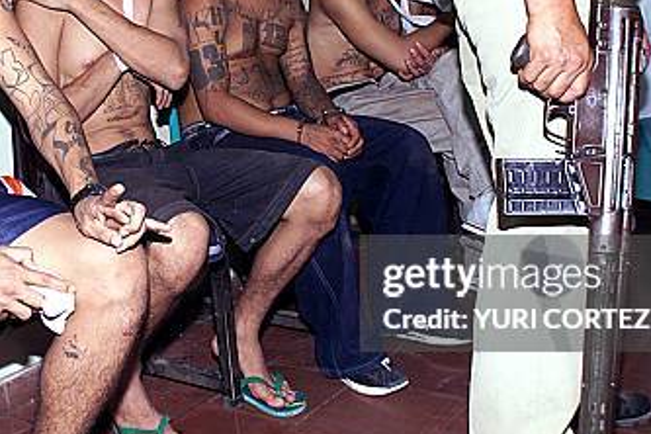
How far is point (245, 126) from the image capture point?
94.9 inches

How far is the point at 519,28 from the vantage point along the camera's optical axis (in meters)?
1.54

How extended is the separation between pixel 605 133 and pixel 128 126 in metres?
1.26

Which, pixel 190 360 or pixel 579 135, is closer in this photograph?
pixel 579 135

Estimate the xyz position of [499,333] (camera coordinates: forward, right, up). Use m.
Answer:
(1.67, 0.34, -0.22)

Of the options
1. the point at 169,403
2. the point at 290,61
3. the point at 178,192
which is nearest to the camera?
the point at 178,192

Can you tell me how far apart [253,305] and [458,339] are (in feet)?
2.35

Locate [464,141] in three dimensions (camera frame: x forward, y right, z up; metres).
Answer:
(2.71, 0.45, 0.25)

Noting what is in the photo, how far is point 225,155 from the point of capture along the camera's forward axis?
219 centimetres

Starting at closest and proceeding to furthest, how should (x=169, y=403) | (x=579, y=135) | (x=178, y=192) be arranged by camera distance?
(x=579, y=135), (x=178, y=192), (x=169, y=403)

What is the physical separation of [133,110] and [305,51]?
0.78 meters

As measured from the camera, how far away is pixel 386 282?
2756 mm

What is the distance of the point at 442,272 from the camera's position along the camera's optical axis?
9.31 feet

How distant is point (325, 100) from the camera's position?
107 inches

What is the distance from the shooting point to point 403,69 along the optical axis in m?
2.85

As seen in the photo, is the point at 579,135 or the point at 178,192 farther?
the point at 178,192

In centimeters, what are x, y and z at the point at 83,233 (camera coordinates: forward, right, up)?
(157, -47, -3)

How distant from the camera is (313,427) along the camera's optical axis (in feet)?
7.04

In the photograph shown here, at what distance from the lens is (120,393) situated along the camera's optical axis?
6.66 feet

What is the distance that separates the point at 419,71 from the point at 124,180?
1.26 metres

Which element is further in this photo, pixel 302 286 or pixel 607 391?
pixel 302 286

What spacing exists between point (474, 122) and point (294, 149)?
634 millimetres

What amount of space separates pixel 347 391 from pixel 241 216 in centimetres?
60
